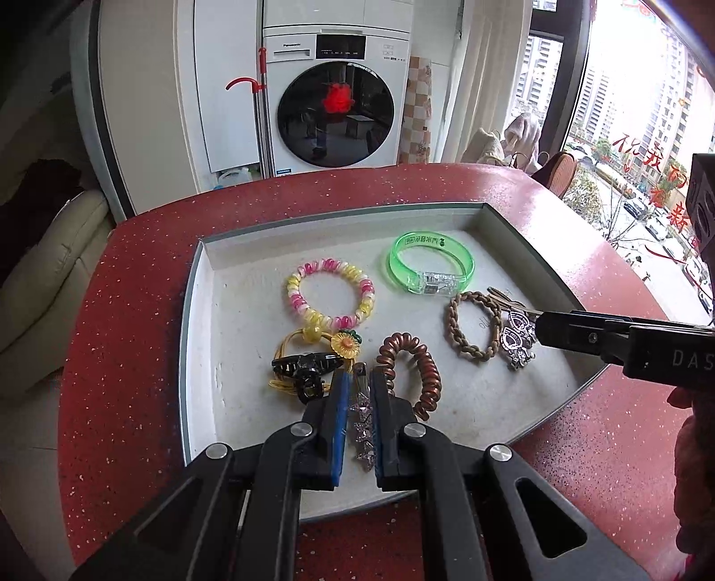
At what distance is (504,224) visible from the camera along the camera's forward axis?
0.245 meters

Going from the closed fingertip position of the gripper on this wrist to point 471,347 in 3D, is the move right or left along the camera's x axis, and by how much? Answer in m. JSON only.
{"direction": "right", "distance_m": 0.076}

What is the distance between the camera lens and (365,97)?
89.0 cm

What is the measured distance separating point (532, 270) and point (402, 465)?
0.228 meters

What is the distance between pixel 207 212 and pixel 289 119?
2.804 feet

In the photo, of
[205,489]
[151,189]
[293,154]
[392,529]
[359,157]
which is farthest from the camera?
[359,157]

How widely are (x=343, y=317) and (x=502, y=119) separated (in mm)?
1112

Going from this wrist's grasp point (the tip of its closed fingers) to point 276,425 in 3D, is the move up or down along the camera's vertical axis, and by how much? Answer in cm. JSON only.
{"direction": "down", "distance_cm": 3.4}

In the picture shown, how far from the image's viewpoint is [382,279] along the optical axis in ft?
0.722

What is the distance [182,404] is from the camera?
11.4cm

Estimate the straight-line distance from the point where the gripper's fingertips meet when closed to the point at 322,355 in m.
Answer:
0.036

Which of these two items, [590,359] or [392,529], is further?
[590,359]

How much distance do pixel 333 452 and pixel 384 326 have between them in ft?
0.411

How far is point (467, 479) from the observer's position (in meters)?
0.063

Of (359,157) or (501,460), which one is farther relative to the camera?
(359,157)

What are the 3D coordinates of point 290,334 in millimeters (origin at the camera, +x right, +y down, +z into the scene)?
(-46, 19, 177)

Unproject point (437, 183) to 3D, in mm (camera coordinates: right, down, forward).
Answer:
(111, -178, 362)

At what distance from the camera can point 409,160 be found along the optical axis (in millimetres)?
1237

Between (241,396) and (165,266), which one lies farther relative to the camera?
(165,266)

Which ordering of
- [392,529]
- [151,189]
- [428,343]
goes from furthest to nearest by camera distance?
[151,189] > [428,343] > [392,529]

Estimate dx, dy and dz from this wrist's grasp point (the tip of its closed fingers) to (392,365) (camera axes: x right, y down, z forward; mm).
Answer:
(19, 0, 26)

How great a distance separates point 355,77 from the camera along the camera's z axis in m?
0.808

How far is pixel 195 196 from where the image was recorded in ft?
1.037

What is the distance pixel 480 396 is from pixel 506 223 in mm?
177

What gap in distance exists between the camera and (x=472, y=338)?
188 millimetres

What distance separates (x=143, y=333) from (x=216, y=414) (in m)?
0.108

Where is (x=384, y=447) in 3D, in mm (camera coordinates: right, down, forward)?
(7, 42, 73)
